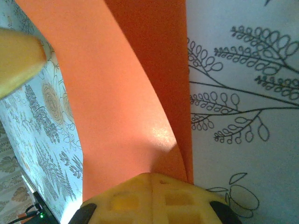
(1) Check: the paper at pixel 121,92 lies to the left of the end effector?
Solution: yes
